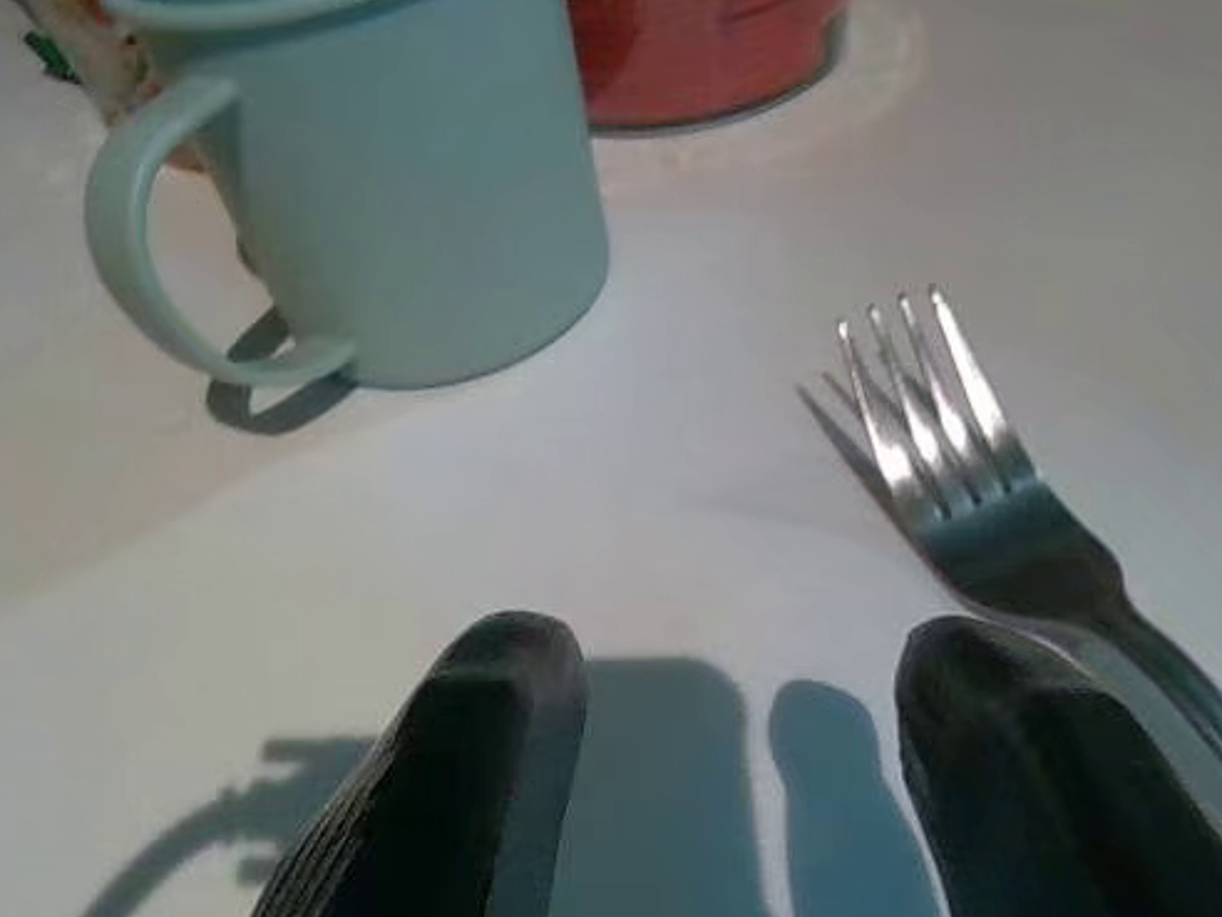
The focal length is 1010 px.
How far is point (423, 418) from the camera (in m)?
0.212
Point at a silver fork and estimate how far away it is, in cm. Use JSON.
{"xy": [969, 498], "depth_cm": 17.5}
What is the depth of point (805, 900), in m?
0.139
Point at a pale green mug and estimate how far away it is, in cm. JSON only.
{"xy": [386, 120], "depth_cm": 16.6}
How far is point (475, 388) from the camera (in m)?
0.216
